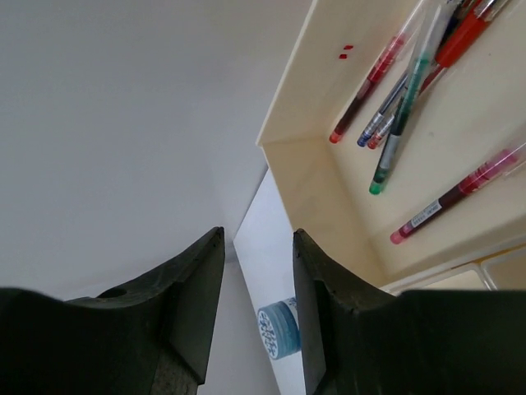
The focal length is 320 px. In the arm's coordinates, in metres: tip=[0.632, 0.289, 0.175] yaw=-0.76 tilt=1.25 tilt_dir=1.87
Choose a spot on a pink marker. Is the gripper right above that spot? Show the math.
Pink marker: at (510, 158)
Where the gripper would land: (466, 197)
Offset right in the picture ≈ 0.017 m
Offset up in the picture ≈ 0.029 m
Picture right, in the arm's axes = (cos(yaw), sin(yaw)) = (cos(-0.76), sin(-0.76)) = (0.725, -0.689)
Picture up, in the arm's axes = (-sin(yaw), cos(yaw)) = (0.689, 0.725)
Move = offset right · picture right + offset up · picture up = 0.017 · (0.725, -0.689) + 0.029 · (0.689, 0.725) = (0.032, 0.009) m
New position = tip + move = (0.632, 0.289) + (0.032, 0.009) = (0.664, 0.298) m
Distance to move = √(0.032² + 0.009²) = 0.033 m
Lined up (within 0.02 m)? 0.033 ≥ 0.02, so no
